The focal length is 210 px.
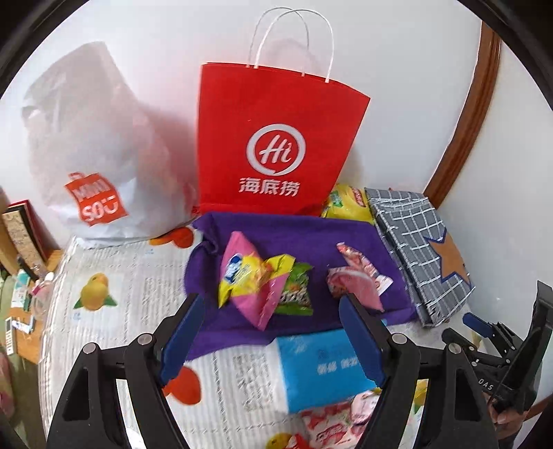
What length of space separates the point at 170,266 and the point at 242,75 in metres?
0.28

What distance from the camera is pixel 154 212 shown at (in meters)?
0.28

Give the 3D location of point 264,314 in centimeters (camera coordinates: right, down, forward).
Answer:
(-0.9, 9.4, 25.8)

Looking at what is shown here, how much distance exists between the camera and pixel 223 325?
238 millimetres

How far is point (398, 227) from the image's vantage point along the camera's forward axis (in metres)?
0.43

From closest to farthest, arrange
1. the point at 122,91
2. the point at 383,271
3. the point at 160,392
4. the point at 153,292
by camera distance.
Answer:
1. the point at 160,392
2. the point at 122,91
3. the point at 153,292
4. the point at 383,271

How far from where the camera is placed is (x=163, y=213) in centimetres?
30.0

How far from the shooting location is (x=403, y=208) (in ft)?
1.50

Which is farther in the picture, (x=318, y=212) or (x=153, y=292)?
(x=318, y=212)

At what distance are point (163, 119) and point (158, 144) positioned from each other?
0.294 feet

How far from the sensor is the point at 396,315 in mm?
275

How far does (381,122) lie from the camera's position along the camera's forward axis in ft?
1.27

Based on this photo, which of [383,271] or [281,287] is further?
[383,271]

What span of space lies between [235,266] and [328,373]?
164 millimetres

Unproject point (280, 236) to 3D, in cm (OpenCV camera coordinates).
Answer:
(1.5, -0.7, 37.9)

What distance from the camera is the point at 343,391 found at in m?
0.17

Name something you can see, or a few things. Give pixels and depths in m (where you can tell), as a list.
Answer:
- red paper bag [277, 138]: 0.271 m
- green packet [297, 290]: 0.281 m
- pink packet [353, 286]: 0.287 m
- white plastic bag [93, 145]
- blue box [321, 363]: 0.191 m
- purple towel [304, 235]: 0.390 m

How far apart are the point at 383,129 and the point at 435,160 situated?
26.6cm
